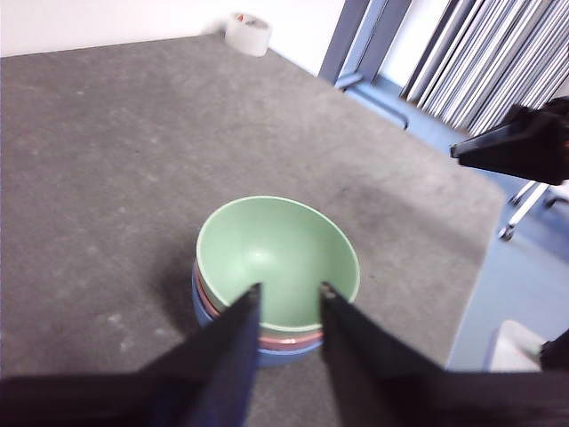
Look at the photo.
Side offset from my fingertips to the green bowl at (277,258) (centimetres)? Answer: Left: 1.5 cm
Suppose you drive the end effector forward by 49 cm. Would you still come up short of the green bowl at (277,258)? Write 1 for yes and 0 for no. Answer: 0
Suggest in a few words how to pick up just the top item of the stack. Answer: Grip its rim and lift gently.
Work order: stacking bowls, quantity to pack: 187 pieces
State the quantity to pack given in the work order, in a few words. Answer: 187 pieces
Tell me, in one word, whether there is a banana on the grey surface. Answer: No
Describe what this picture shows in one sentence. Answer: A stack of bowls with a pale green one on top sits on a grey surface, with blurry dark gripper fingers in front and another dark gripper-like shape at the right.
